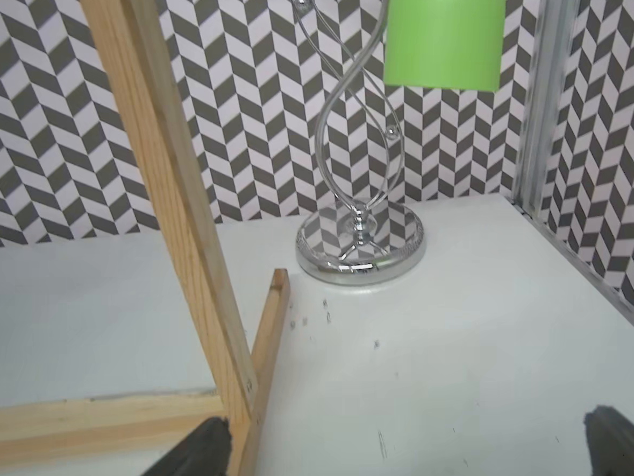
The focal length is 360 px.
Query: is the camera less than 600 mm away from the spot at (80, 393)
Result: Yep
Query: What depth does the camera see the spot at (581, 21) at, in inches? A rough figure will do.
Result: 13
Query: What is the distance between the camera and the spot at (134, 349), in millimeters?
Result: 319
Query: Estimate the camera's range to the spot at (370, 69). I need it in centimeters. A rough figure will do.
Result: 40
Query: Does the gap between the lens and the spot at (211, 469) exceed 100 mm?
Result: Nope
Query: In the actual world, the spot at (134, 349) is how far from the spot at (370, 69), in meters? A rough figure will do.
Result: 0.34
